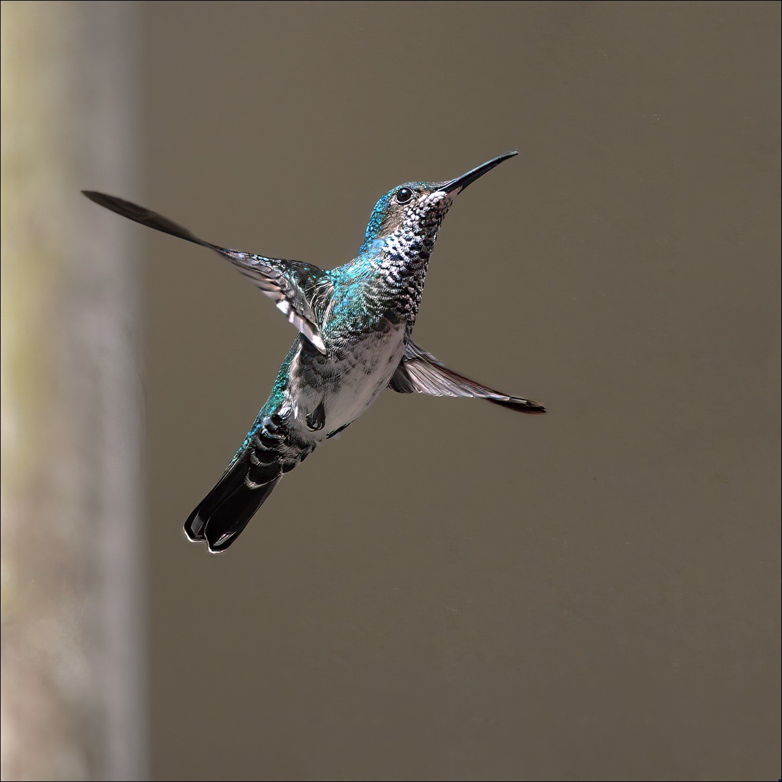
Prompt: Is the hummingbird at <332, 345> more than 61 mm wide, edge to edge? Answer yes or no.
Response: yes

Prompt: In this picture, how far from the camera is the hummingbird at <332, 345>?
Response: That's 29.2 cm.

